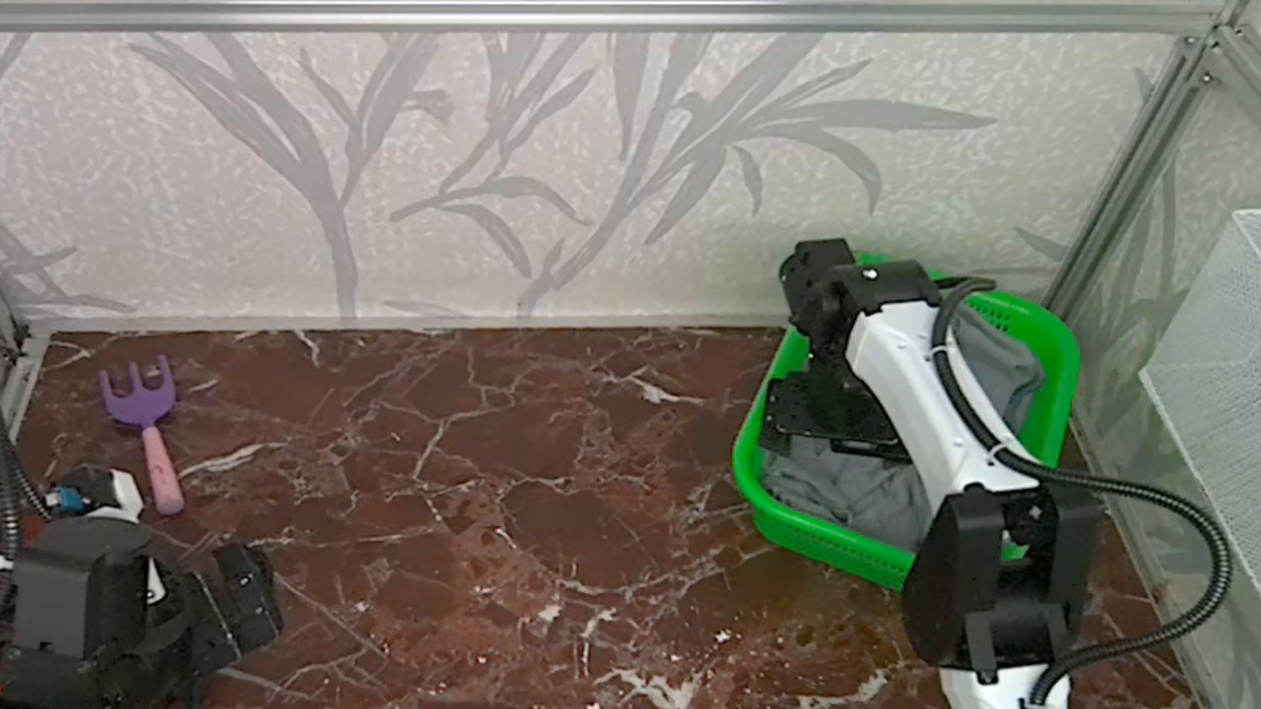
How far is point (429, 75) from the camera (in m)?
1.055
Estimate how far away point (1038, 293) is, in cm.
125.1
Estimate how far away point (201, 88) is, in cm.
105.7
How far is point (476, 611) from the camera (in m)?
1.019
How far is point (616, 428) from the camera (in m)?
1.157
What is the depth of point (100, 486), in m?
0.677
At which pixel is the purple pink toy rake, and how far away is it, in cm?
(144, 402), 117.0 cm
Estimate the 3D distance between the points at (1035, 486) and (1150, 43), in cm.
58.2
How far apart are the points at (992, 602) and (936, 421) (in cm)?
12.2
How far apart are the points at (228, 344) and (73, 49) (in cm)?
35.4
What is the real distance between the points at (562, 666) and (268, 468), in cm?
36.6
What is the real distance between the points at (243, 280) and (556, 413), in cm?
39.2
